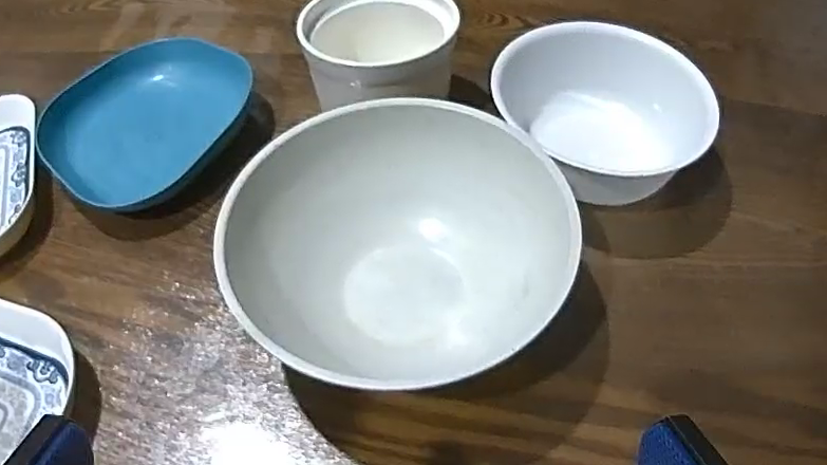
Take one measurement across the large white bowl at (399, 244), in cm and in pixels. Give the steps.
Actual span ≈ 12.9 cm
Opposite edges: (398, 98), (398, 389)
Apparent span = 389 - 98 = 291 px
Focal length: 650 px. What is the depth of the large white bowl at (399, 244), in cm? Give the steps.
Depth = focal length * actual span / apparent span = 650 * 12.9 / 291 = 28.8 cm
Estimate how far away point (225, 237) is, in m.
0.254
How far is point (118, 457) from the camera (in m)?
0.256
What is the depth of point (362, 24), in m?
0.359
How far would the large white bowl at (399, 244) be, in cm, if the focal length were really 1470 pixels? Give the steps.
Depth = focal length * actual span / apparent span = 1470 * 12.9 / 291 = 65.2 cm
